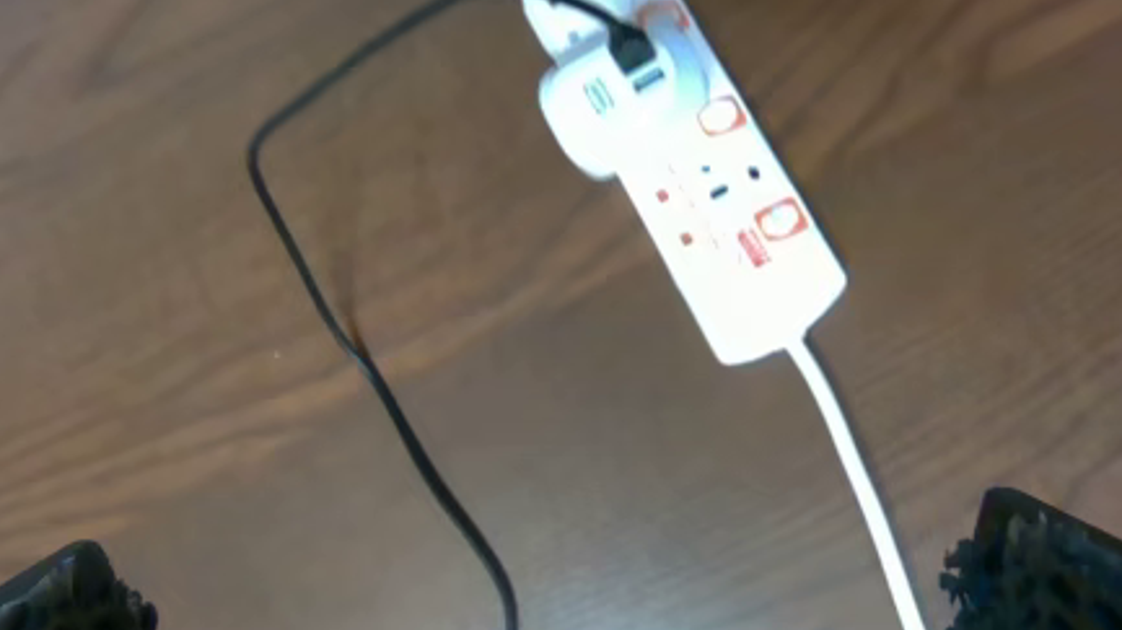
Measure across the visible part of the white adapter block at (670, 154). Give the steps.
Real size: about 6.3 cm
Edge pixels: (624, 182), (746, 109)
Apparent size = sqrt((746 - 624)^2 + (182 - 109)^2) = 142 px
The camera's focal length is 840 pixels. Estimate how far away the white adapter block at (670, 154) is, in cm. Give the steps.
Distance from the camera = focal length * real size / apparent size = 840 * 6.3 / 142 = 37.3 cm
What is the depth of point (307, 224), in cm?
44.6
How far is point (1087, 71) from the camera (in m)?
0.365
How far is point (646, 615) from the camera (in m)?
0.383
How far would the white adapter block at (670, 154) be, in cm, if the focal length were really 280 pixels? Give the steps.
Distance from the camera = focal length * real size / apparent size = 280 * 6.3 / 142 = 12.4 cm
